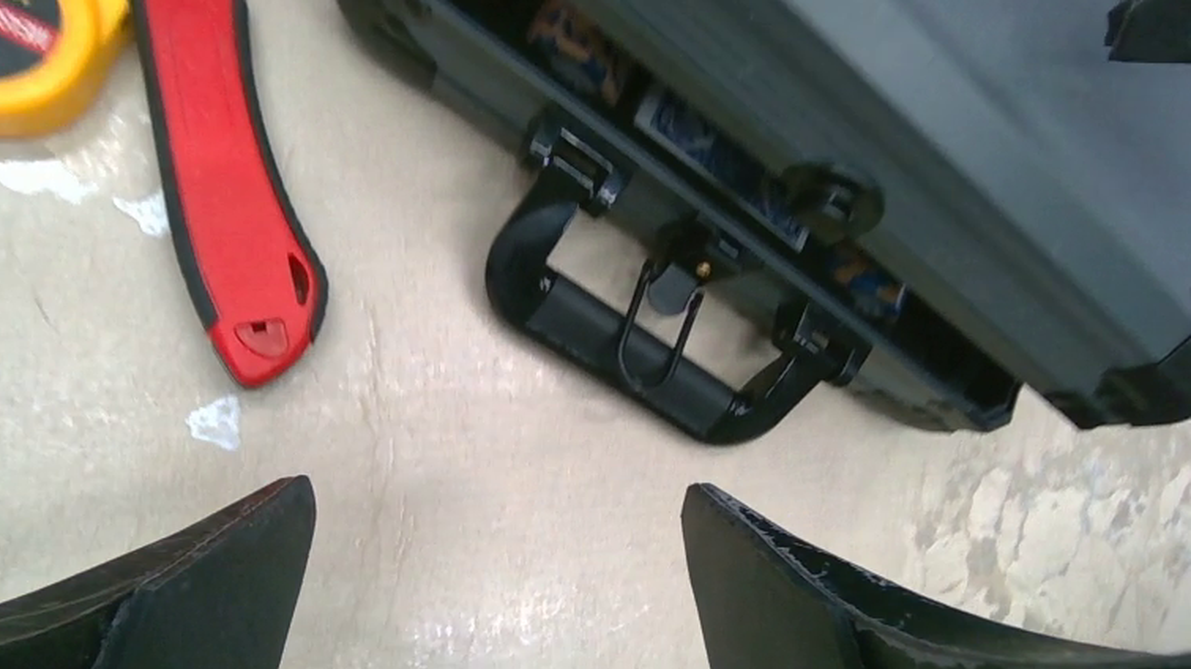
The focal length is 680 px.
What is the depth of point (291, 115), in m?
0.230
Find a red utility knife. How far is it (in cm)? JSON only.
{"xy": [254, 275], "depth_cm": 20.5}
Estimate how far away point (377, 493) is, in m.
0.237
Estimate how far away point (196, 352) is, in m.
0.216
